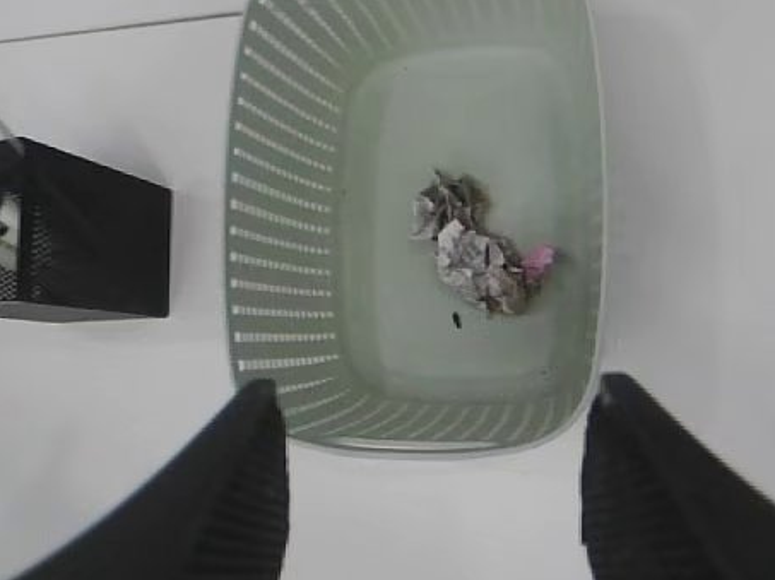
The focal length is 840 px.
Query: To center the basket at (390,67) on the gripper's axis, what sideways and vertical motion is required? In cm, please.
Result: left by 1.4 centimetres and down by 3.3 centimetres
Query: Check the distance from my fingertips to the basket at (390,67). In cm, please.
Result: 33.4 centimetres
